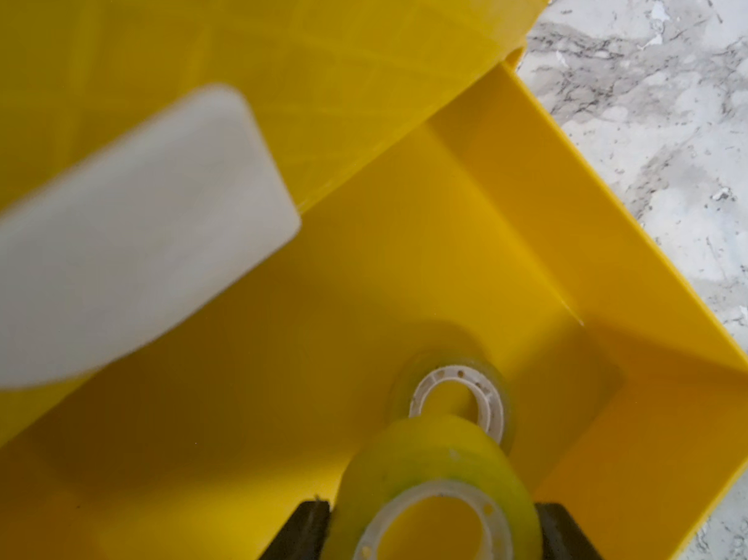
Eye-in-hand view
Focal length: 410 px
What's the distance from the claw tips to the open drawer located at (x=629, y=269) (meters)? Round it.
The open drawer located at (x=629, y=269) is 0.09 m away.

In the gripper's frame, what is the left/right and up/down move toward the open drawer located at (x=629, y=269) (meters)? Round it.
Aligning the claw with the open drawer located at (x=629, y=269) in the gripper frame takes 0.07 m to the right and 0.03 m up.

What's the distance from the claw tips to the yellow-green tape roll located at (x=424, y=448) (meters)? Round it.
The yellow-green tape roll located at (x=424, y=448) is 0.03 m away.

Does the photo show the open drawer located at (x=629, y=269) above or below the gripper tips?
In the photo, the open drawer located at (x=629, y=269) is above the gripper tips.

